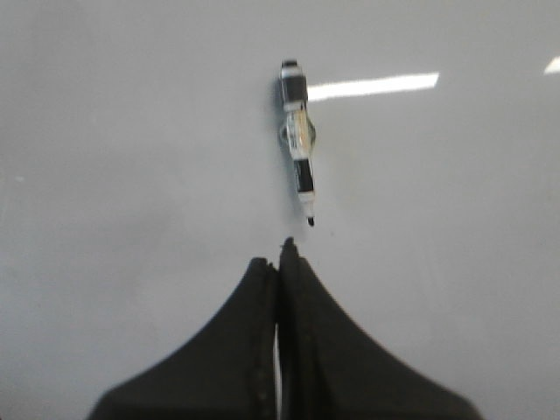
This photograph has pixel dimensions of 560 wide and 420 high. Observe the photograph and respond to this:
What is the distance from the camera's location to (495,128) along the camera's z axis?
37.1 cm

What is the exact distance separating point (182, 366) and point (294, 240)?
31.8 centimetres

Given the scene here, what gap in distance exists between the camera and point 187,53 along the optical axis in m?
0.35

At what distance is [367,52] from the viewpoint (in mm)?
358

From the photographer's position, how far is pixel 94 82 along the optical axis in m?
0.36

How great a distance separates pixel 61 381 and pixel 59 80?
0.27 metres

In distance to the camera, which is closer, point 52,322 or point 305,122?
point 305,122

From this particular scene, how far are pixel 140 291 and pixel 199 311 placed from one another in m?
0.06

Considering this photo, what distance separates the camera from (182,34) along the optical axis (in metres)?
0.35

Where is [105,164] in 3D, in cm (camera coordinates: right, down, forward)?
(-14.9, -2.2, 36.7)

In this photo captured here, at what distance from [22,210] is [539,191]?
449mm

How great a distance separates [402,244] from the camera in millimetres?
384

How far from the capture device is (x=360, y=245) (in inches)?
15.11

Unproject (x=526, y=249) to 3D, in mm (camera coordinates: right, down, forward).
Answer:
(220, 53, 388)

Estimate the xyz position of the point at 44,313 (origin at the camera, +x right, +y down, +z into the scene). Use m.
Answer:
(-0.211, 0.110, 0.385)

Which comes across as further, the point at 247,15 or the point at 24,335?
the point at 24,335

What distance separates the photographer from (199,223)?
1.236 feet

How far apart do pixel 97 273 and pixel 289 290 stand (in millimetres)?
326

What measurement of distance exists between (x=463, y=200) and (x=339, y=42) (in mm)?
175

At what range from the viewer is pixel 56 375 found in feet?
1.30
